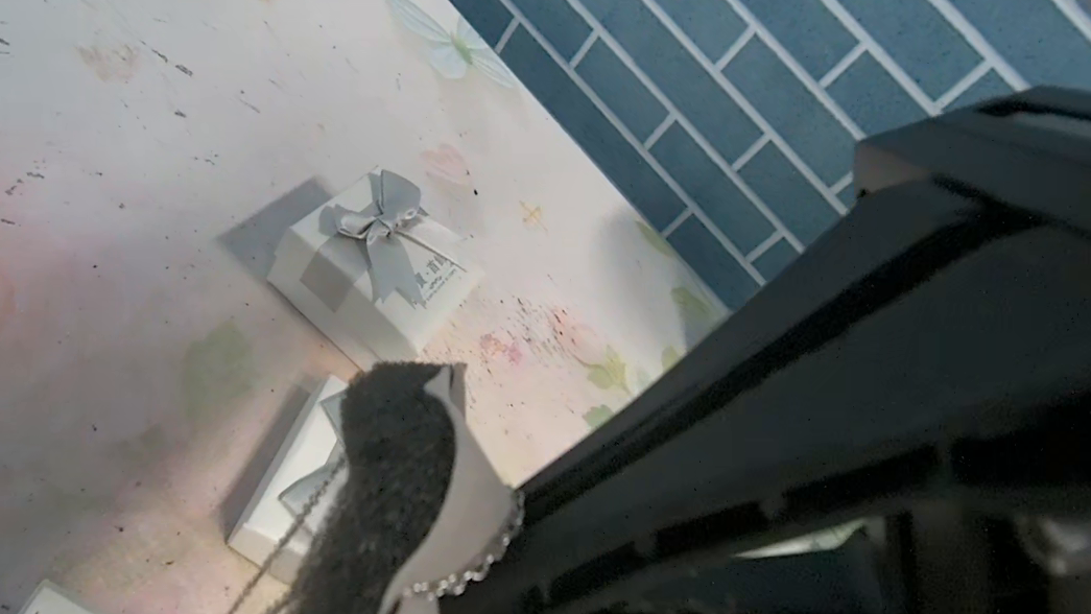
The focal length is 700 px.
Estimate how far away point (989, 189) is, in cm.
7.8
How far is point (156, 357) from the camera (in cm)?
26.8
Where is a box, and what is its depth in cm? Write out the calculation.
Position in the image: (377, 286)
Opposite edges: (317, 207), (437, 328)
Apparent span = √((437 − 317)² + (328 − 207)²) = 170 px
True span ≈ 7.1 cm
Depth = focal length × true span ÷ apparent span = 700 × 7.1 ÷ 170 = 29.2 cm
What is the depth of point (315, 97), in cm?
40.0
